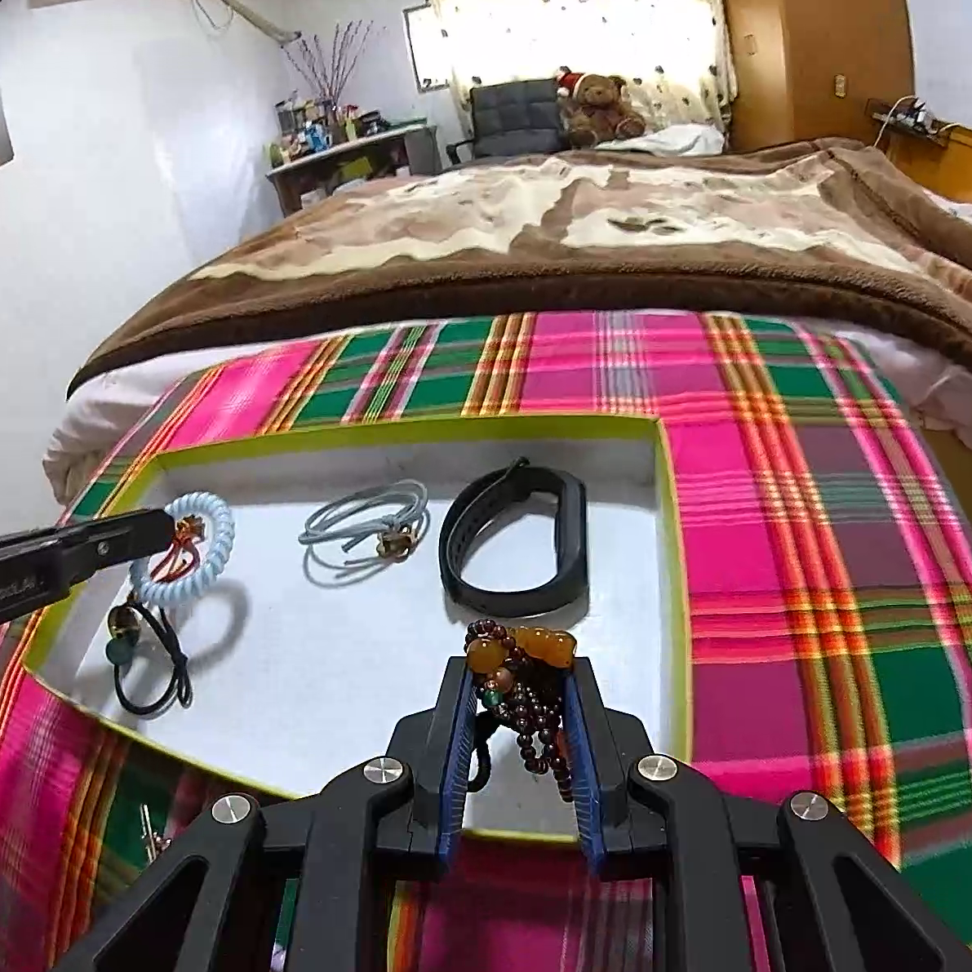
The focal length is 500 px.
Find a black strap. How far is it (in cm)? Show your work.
Position in the image: (506, 488)
Endpoints: (440, 539), (586, 536)
Size in pixels = sqrt((586 - 440)^2 + (539 - 536)^2) = 146 px
Real size ≈ 5.2 cm
Depth = focal length * real size / size in pixels = 500 * 5.2 / 146 = 17.8 cm
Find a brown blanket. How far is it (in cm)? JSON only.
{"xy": [796, 263], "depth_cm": 37.8}
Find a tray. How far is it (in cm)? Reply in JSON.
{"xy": [306, 661], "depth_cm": 17.1}
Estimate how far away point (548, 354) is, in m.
0.29
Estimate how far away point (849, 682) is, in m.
0.14
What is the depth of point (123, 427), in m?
0.51
